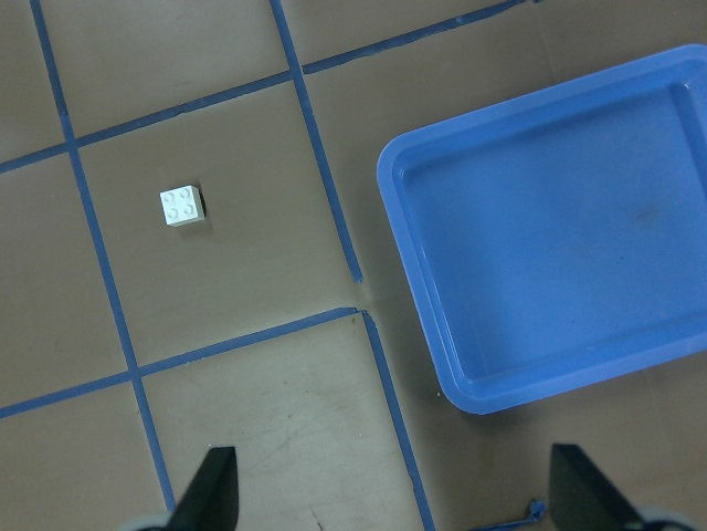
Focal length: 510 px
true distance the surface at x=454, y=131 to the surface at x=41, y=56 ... 429 mm.
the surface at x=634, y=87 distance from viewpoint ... 480 mm.
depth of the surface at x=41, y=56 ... 526 mm.
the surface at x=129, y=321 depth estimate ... 515 mm.
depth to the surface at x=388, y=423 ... 498 mm.
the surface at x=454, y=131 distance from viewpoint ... 466 mm.
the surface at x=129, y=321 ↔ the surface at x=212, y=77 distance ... 259 mm.
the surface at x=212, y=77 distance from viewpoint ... 516 mm.
